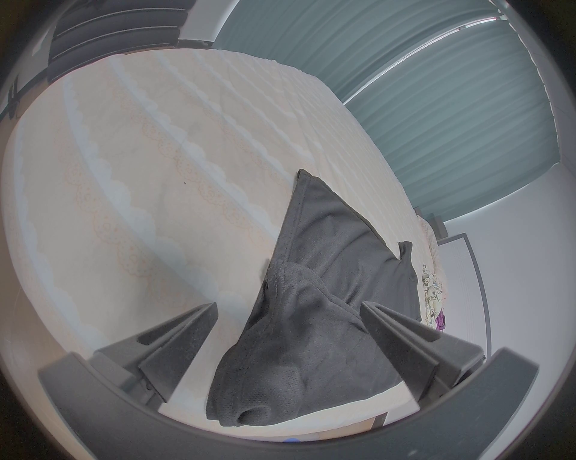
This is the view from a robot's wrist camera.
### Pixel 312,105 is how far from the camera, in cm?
40.2 cm

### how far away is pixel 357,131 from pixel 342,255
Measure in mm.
838 mm

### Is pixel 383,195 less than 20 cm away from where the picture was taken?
no

